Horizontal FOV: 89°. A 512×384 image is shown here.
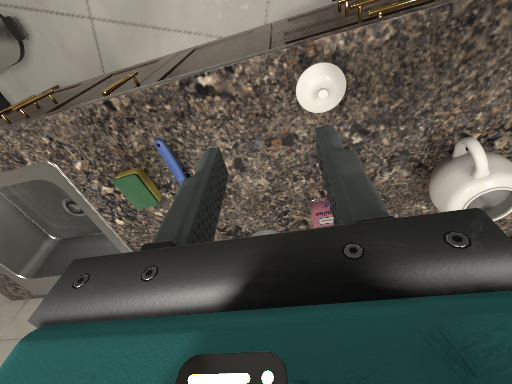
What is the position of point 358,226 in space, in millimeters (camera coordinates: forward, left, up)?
(63, -25, -8)

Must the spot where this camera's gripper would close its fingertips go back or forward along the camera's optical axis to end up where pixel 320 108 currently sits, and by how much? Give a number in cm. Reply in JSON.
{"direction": "forward", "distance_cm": 32.0}

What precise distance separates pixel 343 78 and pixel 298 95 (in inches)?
3.08

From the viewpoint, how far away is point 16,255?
0.93 metres

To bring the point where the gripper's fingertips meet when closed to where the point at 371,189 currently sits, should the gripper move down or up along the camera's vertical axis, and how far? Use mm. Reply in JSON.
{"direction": "down", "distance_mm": 22}

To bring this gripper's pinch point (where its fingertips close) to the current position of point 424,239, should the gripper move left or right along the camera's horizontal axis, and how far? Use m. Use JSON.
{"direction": "right", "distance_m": 0.029}

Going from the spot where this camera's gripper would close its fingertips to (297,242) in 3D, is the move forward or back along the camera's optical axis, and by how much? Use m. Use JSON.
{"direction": "back", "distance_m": 0.087}

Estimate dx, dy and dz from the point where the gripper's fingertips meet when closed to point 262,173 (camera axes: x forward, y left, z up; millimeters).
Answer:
(437, -7, 19)

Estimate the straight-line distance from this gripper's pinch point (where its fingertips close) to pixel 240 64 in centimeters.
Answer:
35.6

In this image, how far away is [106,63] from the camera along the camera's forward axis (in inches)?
52.14

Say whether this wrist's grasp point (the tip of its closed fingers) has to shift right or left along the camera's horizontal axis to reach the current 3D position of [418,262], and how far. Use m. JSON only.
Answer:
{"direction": "right", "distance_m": 0.025}

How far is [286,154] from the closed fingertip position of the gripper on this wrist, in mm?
410

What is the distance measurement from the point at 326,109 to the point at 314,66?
0.257ft

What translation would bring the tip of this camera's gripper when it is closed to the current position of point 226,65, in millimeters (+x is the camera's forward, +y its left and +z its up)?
(298, 58, 195)

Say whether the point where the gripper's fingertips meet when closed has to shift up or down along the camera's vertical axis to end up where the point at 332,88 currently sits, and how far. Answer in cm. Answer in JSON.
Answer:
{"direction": "up", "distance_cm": 15.3}

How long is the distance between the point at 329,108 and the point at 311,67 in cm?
8.0

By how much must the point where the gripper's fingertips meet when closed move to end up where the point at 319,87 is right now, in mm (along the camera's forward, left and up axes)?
(290, -100, 154)

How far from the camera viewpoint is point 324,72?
1.415ft

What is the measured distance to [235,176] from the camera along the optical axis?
59.7 cm

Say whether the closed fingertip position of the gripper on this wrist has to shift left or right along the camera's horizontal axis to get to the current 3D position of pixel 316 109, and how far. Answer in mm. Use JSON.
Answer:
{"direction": "right", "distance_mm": 102}
